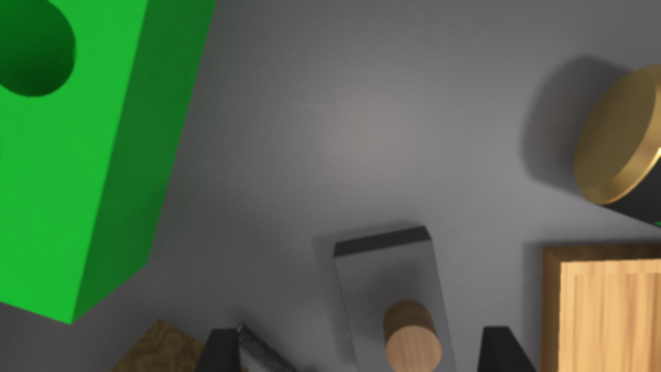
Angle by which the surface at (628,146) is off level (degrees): 90
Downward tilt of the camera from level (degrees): 79
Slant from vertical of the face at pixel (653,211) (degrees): 35
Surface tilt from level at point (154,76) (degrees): 90
